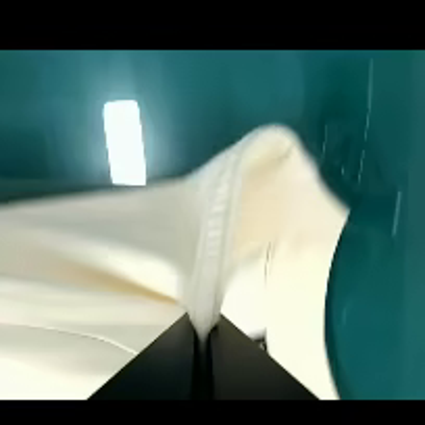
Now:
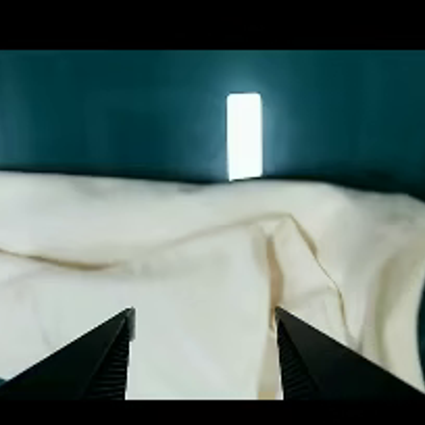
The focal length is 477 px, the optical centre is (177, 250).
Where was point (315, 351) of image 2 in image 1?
on the gripper
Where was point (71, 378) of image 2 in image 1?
on the gripper
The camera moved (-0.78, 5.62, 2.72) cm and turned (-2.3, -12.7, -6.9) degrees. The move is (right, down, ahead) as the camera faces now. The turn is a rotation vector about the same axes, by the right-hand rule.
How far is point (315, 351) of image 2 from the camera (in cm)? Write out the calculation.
In image 1: it moves with the camera, so can't triangulate
Estimated depth ~ 12.7 cm
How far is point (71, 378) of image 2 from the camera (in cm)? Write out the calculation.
In image 1: it moves with the camera, so can't triangulate
Estimated depth ~ 11.5 cm
